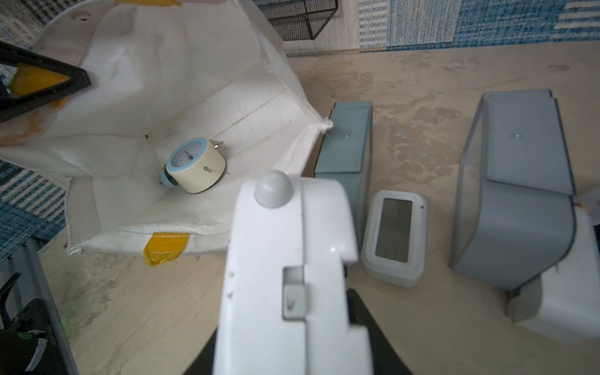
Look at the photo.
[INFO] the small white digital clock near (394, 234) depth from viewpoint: 21 cm
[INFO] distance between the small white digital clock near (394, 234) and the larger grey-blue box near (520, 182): 10 cm
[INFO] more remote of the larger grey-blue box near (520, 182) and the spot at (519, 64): the spot at (519, 64)
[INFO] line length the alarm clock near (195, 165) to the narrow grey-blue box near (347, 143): 25 cm
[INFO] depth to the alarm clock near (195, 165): 34 cm
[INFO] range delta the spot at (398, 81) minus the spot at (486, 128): 23 cm
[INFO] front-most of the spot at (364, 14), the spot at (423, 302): the spot at (423, 302)
